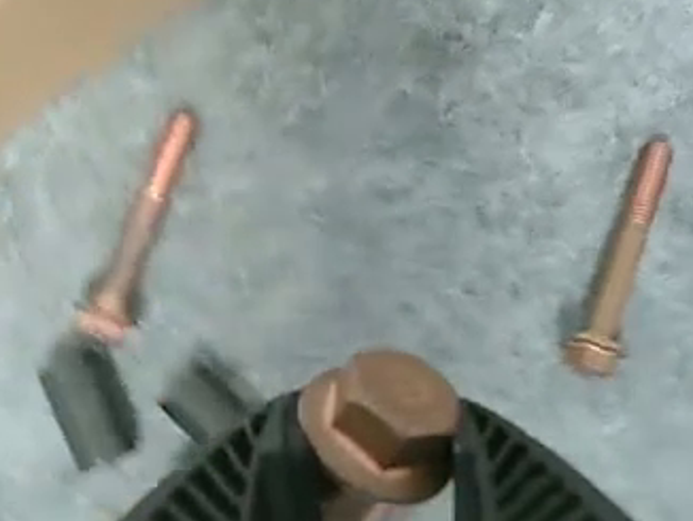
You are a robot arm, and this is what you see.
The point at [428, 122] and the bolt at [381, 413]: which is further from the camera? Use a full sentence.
For the point at [428, 122] versus the bolt at [381, 413], the deeper object is the point at [428, 122].
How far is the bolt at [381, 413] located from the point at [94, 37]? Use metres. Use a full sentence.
The 3D distance between the bolt at [381, 413] and the point at [94, 37] comes to 0.159 metres.
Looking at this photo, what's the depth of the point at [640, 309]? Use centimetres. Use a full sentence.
Along the camera's viewing axis, the point at [640, 309] is 26.7 centimetres out.
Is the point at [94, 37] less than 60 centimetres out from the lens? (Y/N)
Y.
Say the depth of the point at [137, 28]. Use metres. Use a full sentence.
The range from the camera to the point at [137, 28] is 0.254 metres.
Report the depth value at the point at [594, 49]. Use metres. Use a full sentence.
The estimated depth of the point at [594, 49] from the camera is 0.260 metres.
